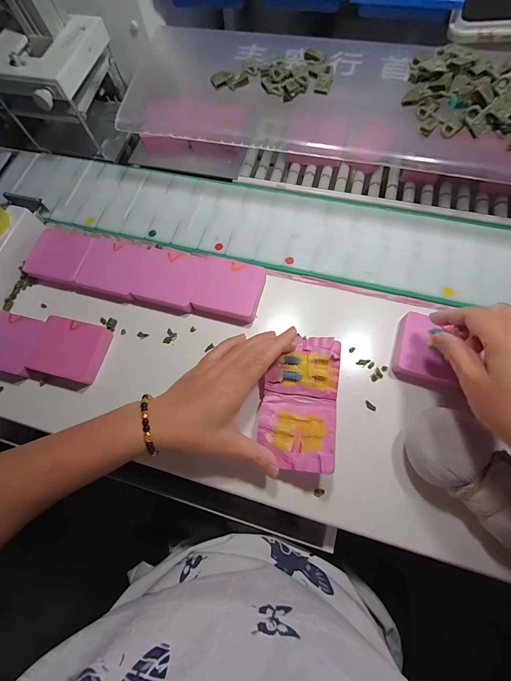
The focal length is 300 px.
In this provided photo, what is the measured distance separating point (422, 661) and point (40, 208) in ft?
5.400

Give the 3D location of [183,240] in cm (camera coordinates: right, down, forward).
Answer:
(-9.6, -13.3, 40.3)

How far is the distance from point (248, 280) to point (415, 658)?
1445 millimetres

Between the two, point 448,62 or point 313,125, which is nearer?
point 448,62

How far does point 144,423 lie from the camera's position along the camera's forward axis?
0.263 m

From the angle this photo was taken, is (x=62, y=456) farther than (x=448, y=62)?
No

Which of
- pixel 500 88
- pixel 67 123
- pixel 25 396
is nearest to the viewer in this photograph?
pixel 500 88

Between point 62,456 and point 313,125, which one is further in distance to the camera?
point 313,125

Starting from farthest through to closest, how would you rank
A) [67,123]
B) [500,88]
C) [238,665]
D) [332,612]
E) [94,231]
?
[67,123], [94,231], [500,88], [332,612], [238,665]

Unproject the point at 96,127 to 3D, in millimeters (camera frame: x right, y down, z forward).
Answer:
(-259, -347, 493)

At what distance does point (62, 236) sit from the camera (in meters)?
0.416

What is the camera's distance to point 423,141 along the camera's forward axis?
41.5 centimetres

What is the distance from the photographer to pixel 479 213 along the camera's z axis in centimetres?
39.9

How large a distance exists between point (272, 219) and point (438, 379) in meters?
0.277

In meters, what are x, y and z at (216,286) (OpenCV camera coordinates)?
(-0.047, -0.065, 0.364)

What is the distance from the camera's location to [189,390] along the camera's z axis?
0.954 ft

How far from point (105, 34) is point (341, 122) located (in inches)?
13.93

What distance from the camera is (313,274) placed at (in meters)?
0.379

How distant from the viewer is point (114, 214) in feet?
1.397

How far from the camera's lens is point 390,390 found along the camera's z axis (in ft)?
1.081

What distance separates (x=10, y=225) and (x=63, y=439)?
30.1 centimetres

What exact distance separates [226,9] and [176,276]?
0.526 m

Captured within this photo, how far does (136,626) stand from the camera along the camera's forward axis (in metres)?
0.202
